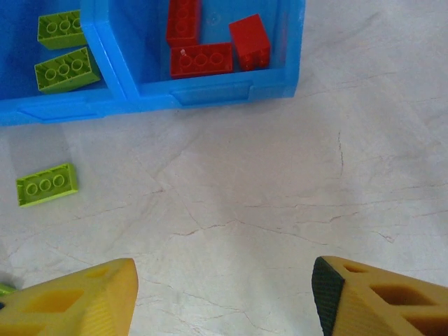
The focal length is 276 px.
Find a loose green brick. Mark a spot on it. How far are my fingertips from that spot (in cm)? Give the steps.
Where the fingertips would meet: at (225, 272), depth ≈ 9.3 cm
Loose green brick: at (47, 184), depth ≈ 29.8 cm
Ahead = object depth - fingertip depth = 29.8 - 9.3 = 20.5 cm
Right of the fingertips ≈ -19.1 cm
Down from the fingertips ≈ -1.8 cm
Distance = √(ahead² + right² + down²) = √(20.5² + (-19.1)² + (-1.8)²) = 28.1 cm
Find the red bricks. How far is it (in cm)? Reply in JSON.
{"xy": [201, 60], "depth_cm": 28.5}
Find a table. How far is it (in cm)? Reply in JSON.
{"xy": [294, 182], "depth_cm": 27.3}
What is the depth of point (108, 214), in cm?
29.2
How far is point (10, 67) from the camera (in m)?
0.294
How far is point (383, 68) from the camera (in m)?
0.281
